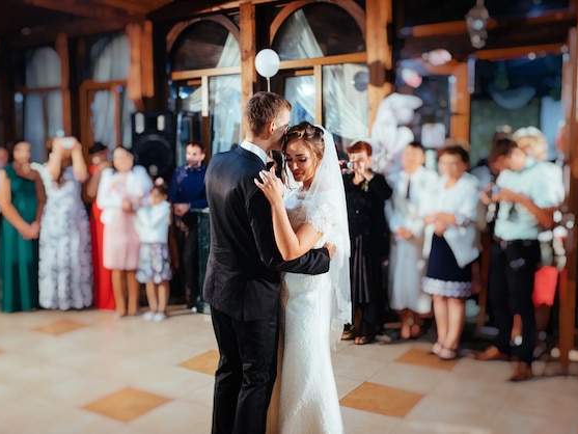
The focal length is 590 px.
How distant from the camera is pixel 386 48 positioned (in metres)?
4.88

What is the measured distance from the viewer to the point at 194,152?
5.39 metres

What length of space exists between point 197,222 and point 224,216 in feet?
10.6

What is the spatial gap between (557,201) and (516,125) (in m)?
0.90

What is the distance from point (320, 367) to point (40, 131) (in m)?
6.23

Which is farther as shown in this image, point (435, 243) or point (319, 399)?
point (435, 243)

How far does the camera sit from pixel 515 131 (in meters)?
4.45

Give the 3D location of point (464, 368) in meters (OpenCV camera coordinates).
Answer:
(1.13, 0.98, 3.85)

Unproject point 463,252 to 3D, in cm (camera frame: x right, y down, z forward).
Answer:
(118, 24, 403)

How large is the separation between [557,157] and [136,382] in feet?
10.7

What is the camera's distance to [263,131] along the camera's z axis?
218 cm

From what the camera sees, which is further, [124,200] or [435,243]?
[124,200]

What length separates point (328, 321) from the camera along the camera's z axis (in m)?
2.40

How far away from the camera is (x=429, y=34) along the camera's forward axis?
187 inches

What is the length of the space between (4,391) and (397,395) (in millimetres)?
2272

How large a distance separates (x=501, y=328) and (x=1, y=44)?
6830 mm

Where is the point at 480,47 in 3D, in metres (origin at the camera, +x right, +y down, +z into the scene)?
(1.46, -1.29, 4.54)

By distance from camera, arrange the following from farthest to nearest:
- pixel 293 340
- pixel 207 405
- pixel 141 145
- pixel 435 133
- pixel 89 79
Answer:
1. pixel 89 79
2. pixel 141 145
3. pixel 435 133
4. pixel 207 405
5. pixel 293 340

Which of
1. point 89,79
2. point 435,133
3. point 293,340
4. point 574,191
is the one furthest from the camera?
point 89,79

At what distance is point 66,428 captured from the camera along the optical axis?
2.94 m

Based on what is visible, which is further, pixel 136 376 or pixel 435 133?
pixel 435 133

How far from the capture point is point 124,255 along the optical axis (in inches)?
199

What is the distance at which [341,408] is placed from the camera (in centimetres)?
318
